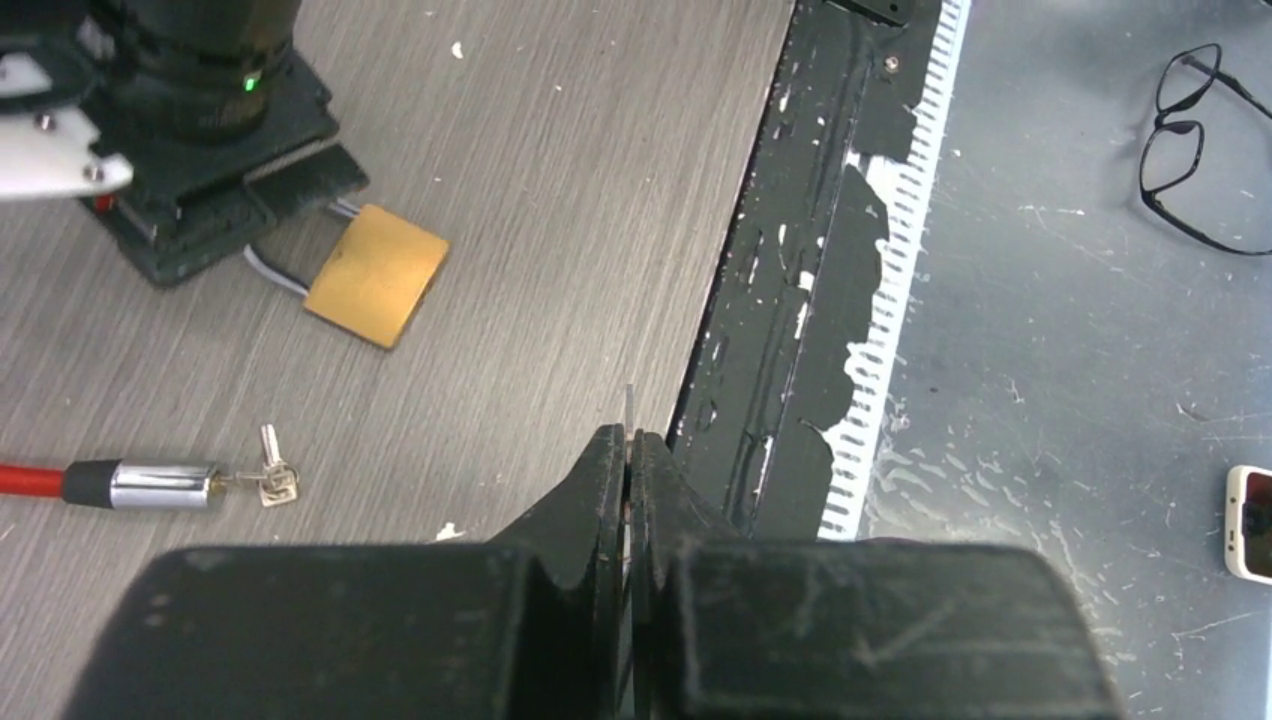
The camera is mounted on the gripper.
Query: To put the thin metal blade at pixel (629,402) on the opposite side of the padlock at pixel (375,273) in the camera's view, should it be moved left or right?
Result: Left
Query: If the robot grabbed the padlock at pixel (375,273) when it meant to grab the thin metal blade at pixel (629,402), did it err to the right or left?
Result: Left
